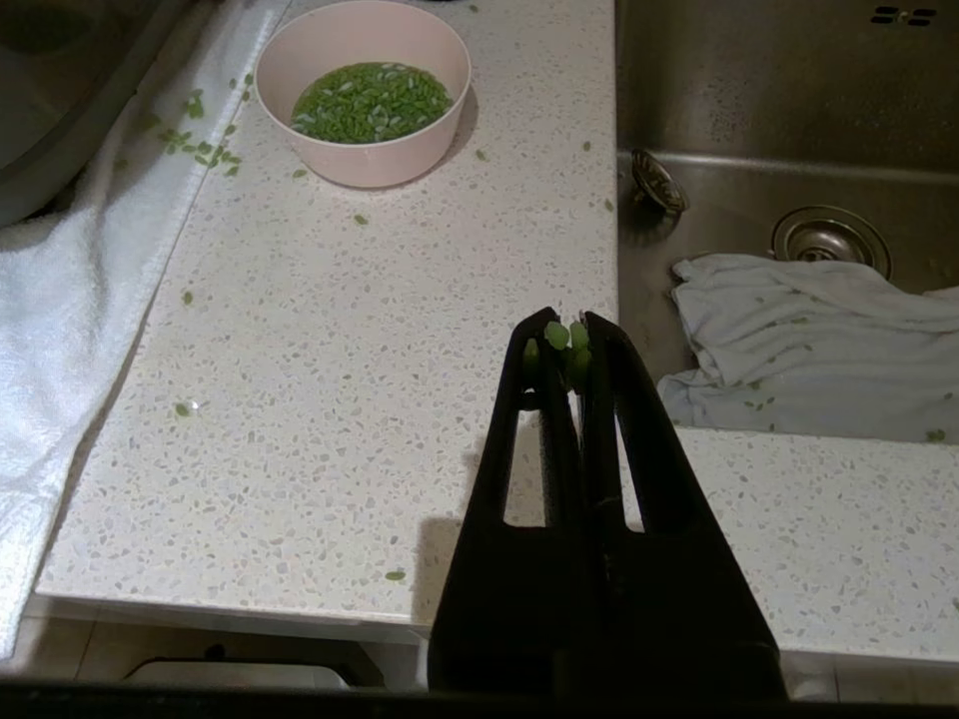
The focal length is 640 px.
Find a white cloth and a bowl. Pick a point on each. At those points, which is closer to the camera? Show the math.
White cloth: pixel (837, 358), depth ~ 57.4 cm
Bowl: pixel (362, 31), depth ~ 39.2 cm
Depths: 39.2 < 57.4
Answer: bowl
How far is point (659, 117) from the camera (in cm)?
64.7
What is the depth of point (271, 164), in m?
0.398
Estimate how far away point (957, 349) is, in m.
0.589
